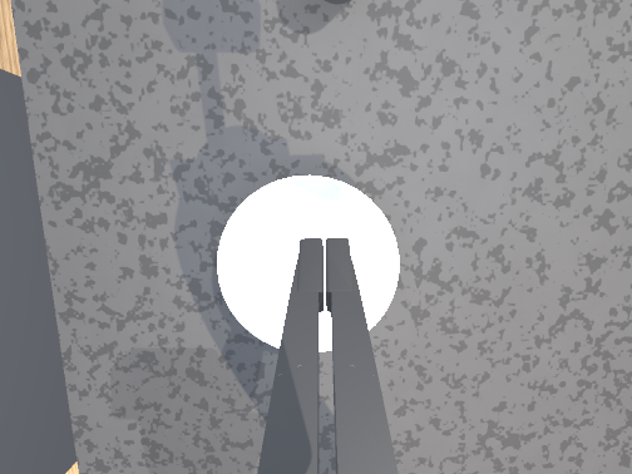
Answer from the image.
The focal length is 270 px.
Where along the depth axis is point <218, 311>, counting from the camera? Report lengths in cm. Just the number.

23.6

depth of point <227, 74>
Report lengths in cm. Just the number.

20.8

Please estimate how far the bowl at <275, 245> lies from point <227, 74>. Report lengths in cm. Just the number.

13.6

